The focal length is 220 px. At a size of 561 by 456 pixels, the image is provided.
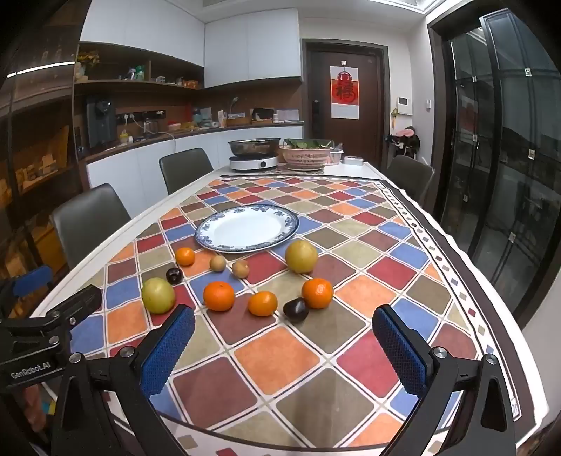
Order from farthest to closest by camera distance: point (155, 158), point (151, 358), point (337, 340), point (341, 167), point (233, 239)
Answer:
point (155, 158) > point (341, 167) > point (233, 239) > point (337, 340) > point (151, 358)

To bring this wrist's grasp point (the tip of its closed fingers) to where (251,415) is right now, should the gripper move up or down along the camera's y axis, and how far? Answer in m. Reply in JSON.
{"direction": "down", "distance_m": 0.119}

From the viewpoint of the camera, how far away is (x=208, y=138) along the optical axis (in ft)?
5.935

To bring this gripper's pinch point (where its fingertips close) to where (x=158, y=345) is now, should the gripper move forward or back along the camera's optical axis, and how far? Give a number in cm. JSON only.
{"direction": "back", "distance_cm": 6.0}

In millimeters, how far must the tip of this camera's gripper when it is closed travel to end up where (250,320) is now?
140

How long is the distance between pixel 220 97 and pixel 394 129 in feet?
6.634

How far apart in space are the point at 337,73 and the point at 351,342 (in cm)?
271.7

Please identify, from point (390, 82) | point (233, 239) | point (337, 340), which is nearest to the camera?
point (337, 340)

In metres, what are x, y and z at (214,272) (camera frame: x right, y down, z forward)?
(-0.111, 0.048, 0.334)

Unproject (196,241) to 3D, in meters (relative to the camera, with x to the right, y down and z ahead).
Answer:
(-0.180, -0.001, 0.423)

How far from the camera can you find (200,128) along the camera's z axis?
1.963m

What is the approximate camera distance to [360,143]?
2276 mm

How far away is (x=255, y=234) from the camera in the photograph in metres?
0.432

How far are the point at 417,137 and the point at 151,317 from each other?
2.487m

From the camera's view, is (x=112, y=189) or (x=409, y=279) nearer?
(x=409, y=279)

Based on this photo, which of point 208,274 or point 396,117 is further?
point 396,117

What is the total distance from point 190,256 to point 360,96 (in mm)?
2602

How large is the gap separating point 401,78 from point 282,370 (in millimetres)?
2767

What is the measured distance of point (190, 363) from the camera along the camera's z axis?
0.629ft

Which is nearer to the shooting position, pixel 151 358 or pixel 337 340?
pixel 151 358

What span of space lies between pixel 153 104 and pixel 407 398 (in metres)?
2.322

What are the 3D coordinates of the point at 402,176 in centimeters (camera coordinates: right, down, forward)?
(52.1, -28.6, 81.6)

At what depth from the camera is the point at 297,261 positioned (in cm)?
30.6

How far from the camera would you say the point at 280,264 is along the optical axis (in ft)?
1.143

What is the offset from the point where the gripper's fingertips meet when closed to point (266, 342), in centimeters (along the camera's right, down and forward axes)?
(-2.0, 7.5, 9.3)

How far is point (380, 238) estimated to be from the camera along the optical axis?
1.359 feet

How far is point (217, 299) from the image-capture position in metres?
0.246
